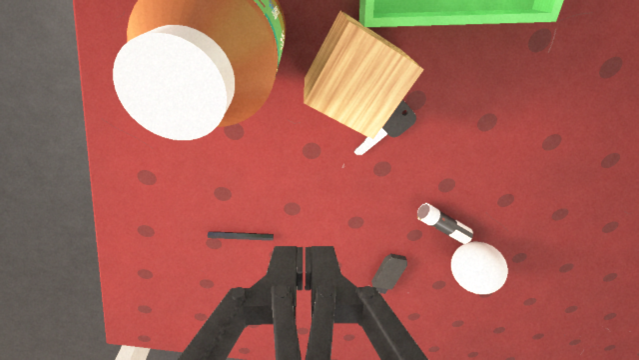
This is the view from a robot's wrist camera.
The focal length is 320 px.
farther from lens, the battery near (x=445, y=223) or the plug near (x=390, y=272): plug
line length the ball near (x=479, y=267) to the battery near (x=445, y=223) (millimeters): 45
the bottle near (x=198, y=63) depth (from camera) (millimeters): 85
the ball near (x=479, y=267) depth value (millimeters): 253
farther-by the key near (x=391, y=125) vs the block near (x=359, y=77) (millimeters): 59
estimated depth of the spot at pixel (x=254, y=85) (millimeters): 112
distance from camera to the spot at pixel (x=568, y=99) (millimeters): 213
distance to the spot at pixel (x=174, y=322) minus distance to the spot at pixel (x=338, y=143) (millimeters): 111
